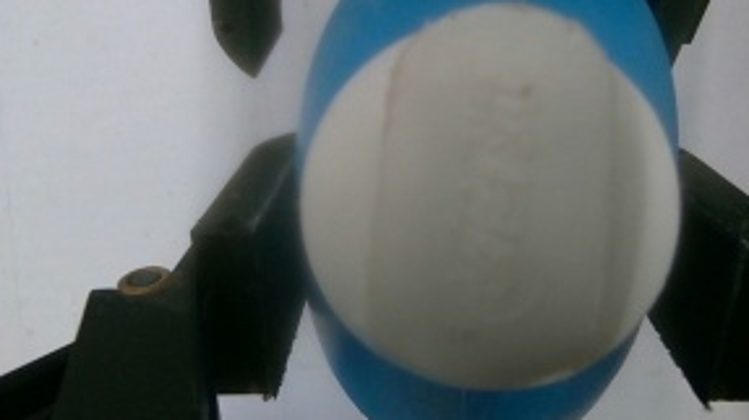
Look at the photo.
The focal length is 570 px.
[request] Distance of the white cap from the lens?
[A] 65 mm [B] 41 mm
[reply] A
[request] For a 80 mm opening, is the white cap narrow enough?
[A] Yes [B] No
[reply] A
